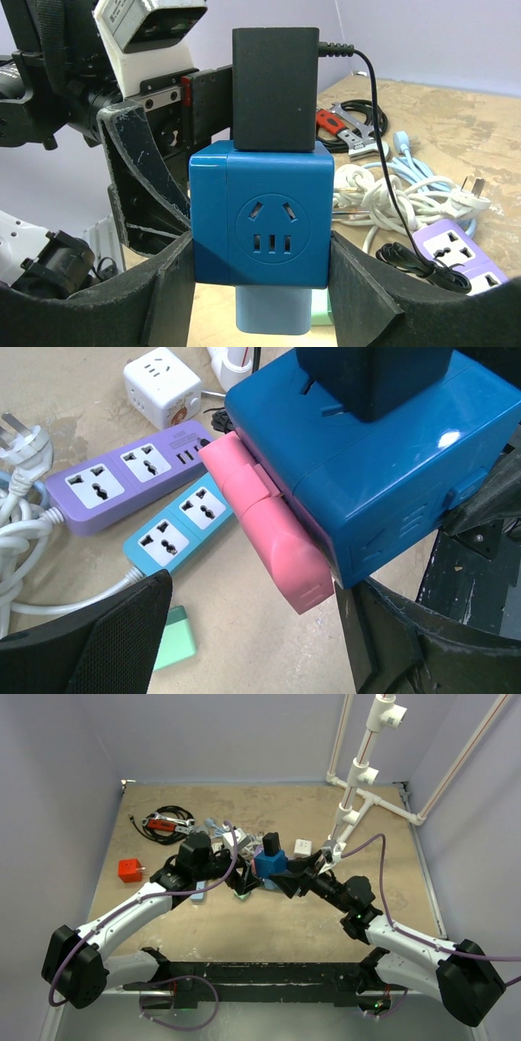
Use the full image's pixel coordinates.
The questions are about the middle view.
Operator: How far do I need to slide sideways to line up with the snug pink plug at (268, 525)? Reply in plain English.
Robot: About 0.6 cm to the right, I think.
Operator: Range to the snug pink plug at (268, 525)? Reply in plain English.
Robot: Its depth is about 9.0 cm.
